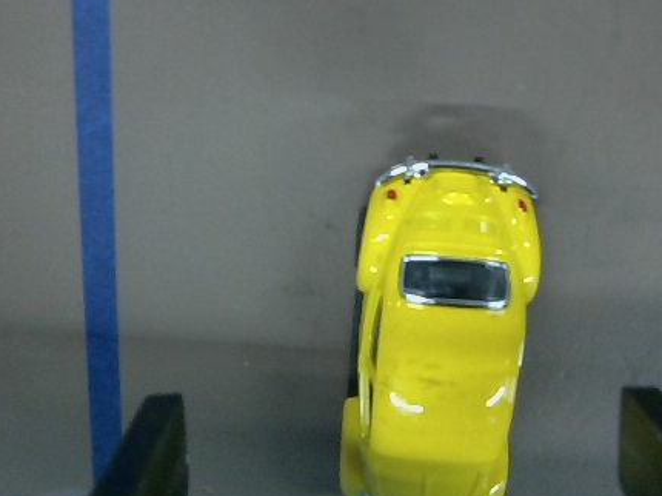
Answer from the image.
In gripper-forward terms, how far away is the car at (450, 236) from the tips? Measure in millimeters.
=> 12
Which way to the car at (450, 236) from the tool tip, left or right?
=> right
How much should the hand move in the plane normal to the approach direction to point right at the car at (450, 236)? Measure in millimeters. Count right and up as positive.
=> (13, 36)
